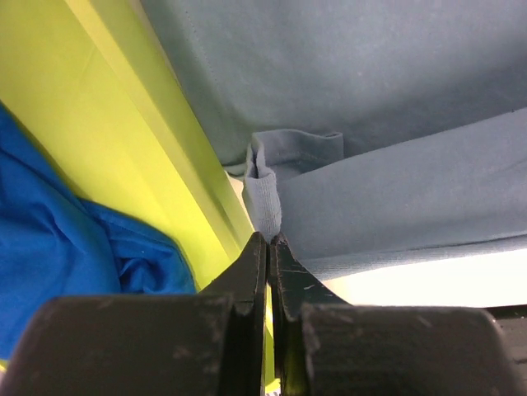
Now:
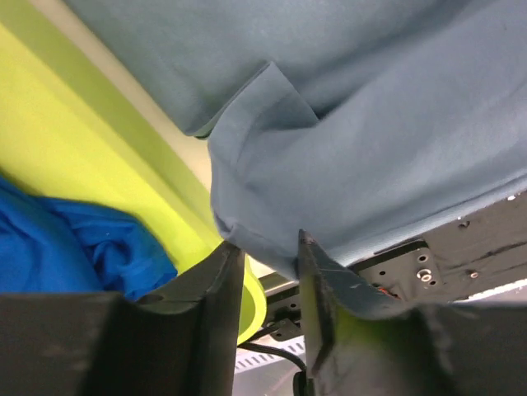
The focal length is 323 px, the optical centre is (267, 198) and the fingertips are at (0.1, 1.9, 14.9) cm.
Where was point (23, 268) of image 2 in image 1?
[53, 269]
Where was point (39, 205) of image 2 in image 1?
[84, 208]
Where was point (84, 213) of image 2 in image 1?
[126, 227]
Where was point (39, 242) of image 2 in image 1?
[75, 247]
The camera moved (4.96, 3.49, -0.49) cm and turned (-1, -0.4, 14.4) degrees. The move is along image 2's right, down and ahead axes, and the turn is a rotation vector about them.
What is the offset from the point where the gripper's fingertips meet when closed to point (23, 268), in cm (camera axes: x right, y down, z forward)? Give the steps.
Match in image 1: (53, 269)
Lens distortion: small
Without the rotation = (53, 269) rotated by (1, 0.4, -14.4) degrees = (81, 313)
Parallax in x = 81 - 23 = 58 px
Pixels from centre = 81 - 267 = -186 px
Depth = (focal length * move right - pixels from centre * move ahead) / parallax = (323 * 4.96 - (-186) * (-0.49)) / 58 = (1602.08 - 91.14) / 58 = 1510.94 / 58 = 26.1 cm
Right of the camera: about -20.1 cm
Down from the camera: about 5.7 cm
From the fingertips = (right, down, depth) - fingertips = (-20.1, 5.7, 26.1) - (0.1, 1.9, 14.9) = (-20.2, 3.8, 11.2) cm
If I closed now, would that point be between the fingertips? no
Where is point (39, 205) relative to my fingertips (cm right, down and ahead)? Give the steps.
Match in image 1: (84, 208)
Lens distortion: small
Without the rotation = (84, 208) rotated by (1, 0.4, -14.4) degrees = (95, 247)
Parallax in x = 95 - 39 = 56 px
Pixels from centre = 95 - 267 = -172 px
Depth = (focal length * move right - pixels from centre * move ahead) / parallax = (323 * 4.96 - (-172) * (-0.49)) / 56 = (1602.08 - 84.28) / 56 = 1517.8 / 56 = 27.1 cm
Right of the camera: about -19.4 cm
Down from the camera: about 0.5 cm
From the fingertips = (right, down, depth) - fingertips = (-19.4, 0.5, 27.1) - (0.1, 1.9, 14.9) = (-19.5, -1.4, 12.2) cm
If I closed now, would that point be between the fingertips? no
